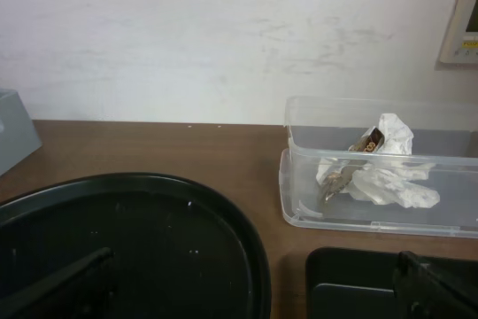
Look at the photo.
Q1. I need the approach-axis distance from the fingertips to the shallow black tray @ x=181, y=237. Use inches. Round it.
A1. about 8in

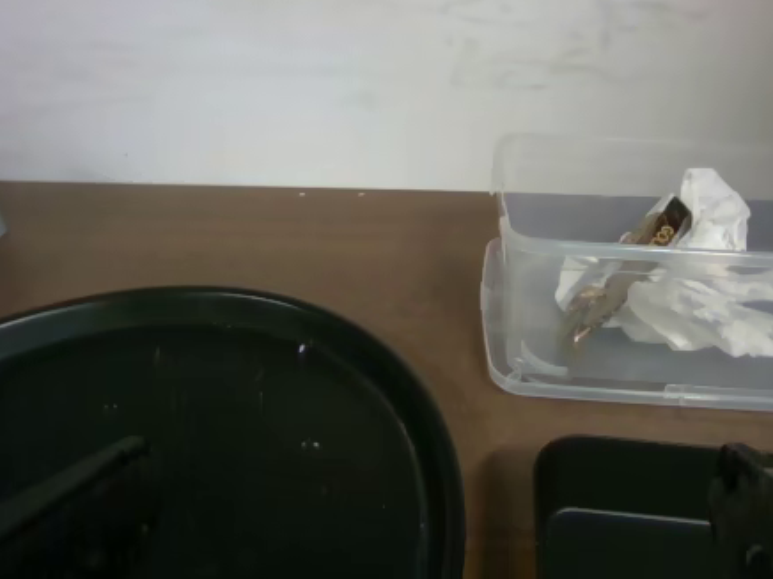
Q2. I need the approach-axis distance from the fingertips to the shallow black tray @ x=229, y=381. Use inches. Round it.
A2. about 9in

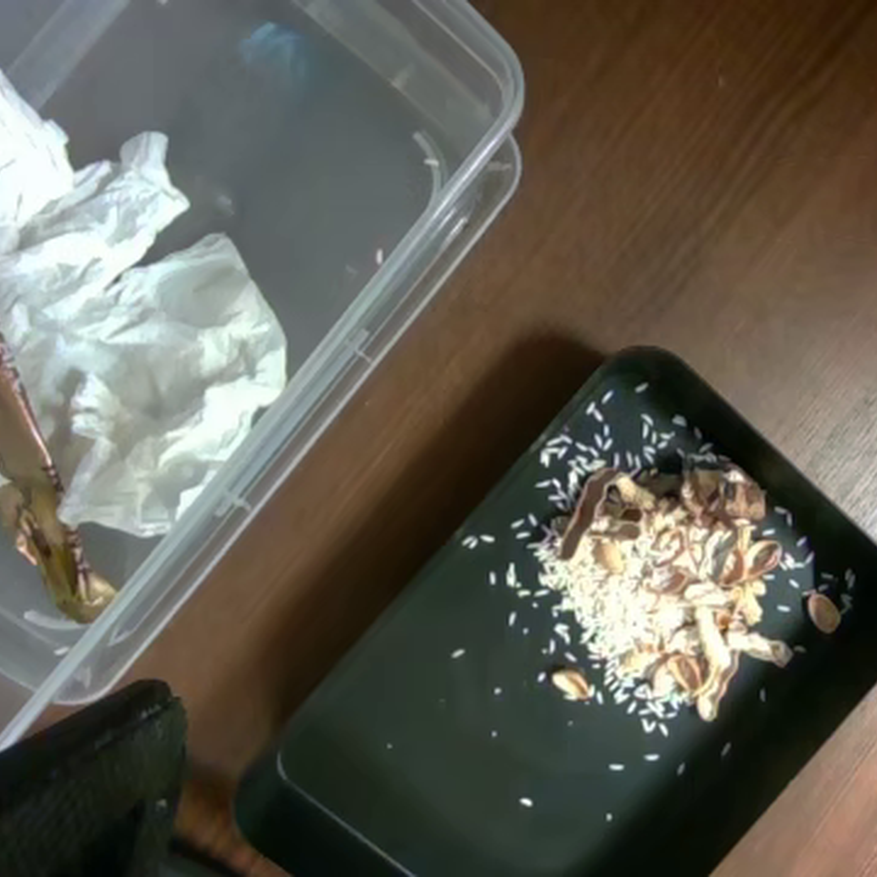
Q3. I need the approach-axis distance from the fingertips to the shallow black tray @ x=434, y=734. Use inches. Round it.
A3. about 8in

